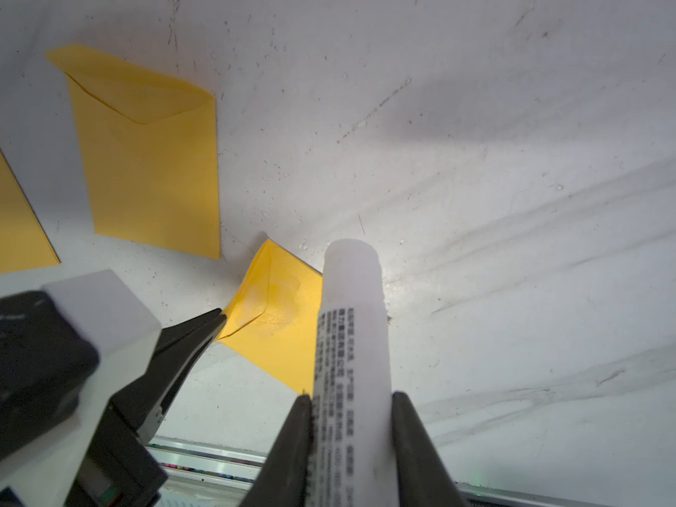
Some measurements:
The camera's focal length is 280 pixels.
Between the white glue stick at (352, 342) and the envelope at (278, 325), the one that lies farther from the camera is the envelope.
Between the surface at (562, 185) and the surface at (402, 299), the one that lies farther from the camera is the surface at (402, 299).
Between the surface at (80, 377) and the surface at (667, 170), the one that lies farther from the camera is the surface at (667, 170).
